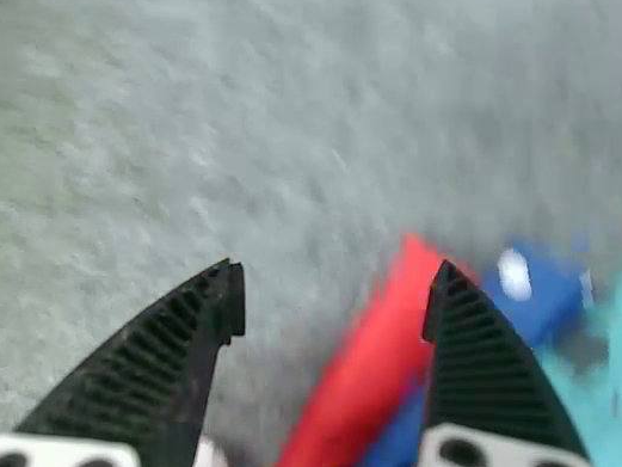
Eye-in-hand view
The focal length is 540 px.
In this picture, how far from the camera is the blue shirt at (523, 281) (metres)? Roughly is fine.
I'd say 0.22m.
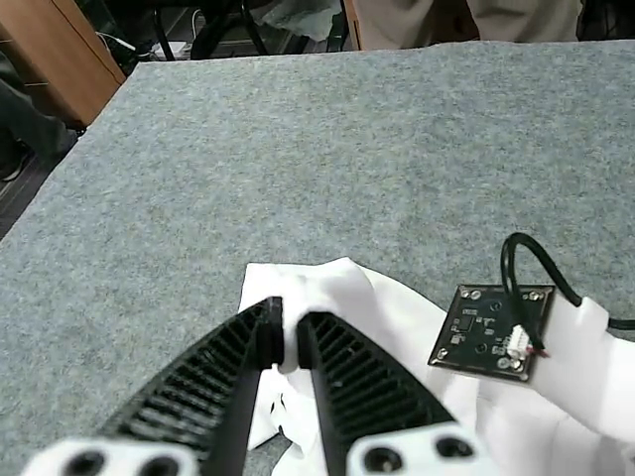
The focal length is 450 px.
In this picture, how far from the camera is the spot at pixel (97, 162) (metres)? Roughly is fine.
I'd say 0.58m.
